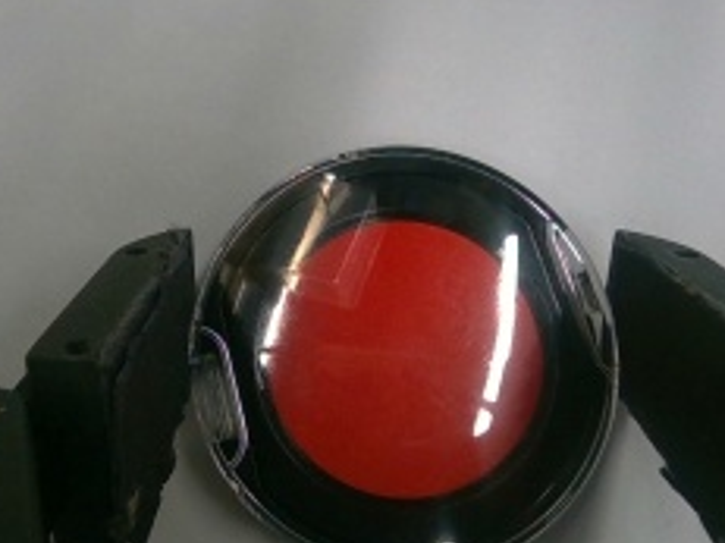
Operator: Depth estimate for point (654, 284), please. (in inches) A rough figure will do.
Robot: Close to 3 inches.
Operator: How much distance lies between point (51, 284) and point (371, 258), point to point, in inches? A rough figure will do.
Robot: They're about 2 inches apart.
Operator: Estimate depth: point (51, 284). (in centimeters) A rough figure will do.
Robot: Depth: 11 centimeters.
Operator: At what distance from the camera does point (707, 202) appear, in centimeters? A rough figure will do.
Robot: Maybe 12 centimeters.
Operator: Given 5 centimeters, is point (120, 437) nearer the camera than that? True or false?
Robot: False.
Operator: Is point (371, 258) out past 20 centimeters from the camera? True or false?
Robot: False.
